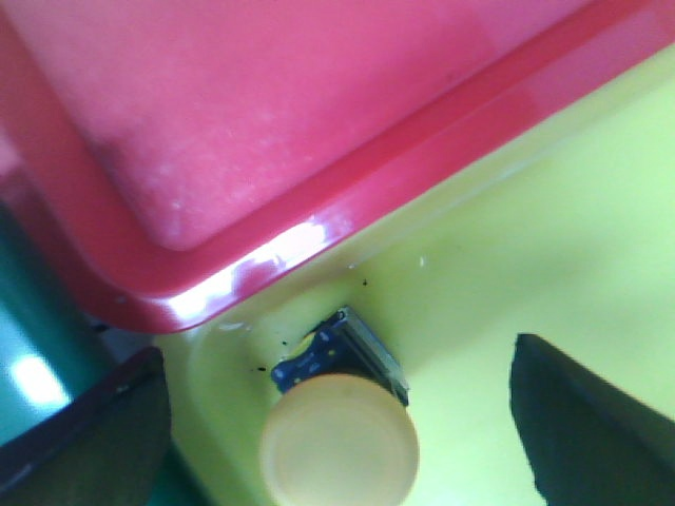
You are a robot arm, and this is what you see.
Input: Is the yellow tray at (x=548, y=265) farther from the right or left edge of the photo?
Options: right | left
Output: left
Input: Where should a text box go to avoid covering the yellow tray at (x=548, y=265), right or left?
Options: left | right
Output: left
